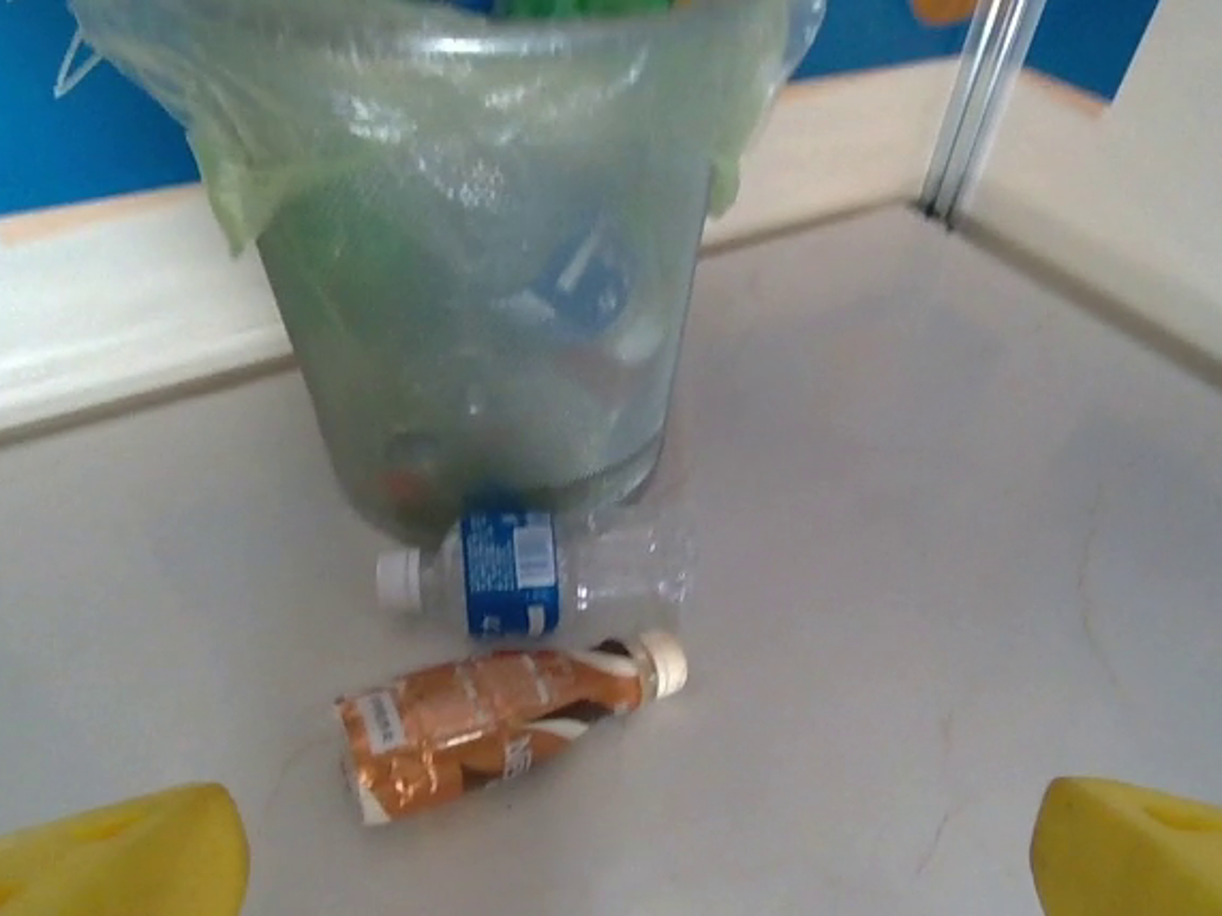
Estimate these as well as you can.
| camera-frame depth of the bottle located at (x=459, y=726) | 347 mm. |
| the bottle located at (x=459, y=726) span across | 51 mm. |
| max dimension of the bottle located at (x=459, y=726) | 159 mm. |
